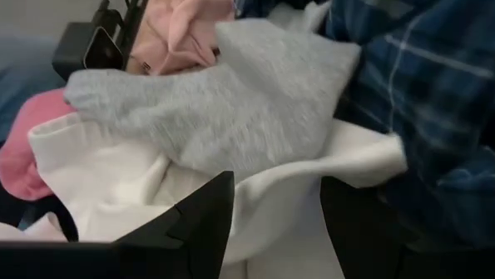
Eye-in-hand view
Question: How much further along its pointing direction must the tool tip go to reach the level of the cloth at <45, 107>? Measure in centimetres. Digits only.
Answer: 10.1

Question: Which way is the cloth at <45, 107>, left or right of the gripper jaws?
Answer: left

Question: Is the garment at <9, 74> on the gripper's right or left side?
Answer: left

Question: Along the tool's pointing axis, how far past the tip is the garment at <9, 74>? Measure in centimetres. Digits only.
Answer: 17.0

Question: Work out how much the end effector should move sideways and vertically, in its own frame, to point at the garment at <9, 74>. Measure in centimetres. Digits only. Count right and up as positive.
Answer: (-24.3, 3.0)

